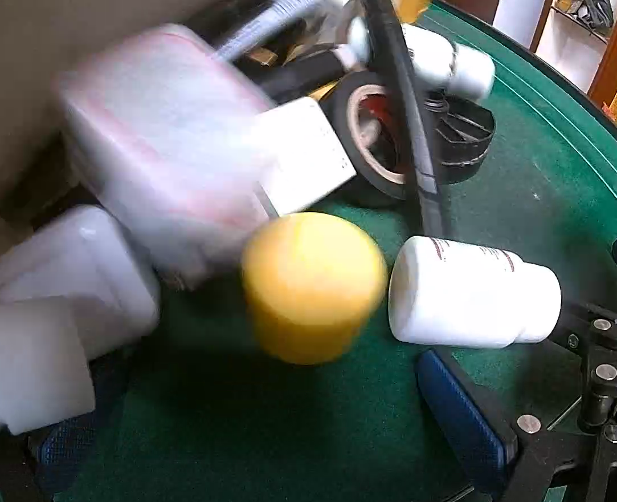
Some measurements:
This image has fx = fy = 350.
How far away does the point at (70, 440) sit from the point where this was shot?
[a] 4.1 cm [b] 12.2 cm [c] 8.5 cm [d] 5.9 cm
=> [d] 5.9 cm
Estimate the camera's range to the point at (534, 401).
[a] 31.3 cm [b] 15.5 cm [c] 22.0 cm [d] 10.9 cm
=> [d] 10.9 cm
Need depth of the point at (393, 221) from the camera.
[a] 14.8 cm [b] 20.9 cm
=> [a] 14.8 cm
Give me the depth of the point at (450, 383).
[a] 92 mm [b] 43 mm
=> [a] 92 mm
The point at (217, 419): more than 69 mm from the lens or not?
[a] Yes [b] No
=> [a] Yes
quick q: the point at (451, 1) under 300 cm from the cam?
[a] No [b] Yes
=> [b] Yes
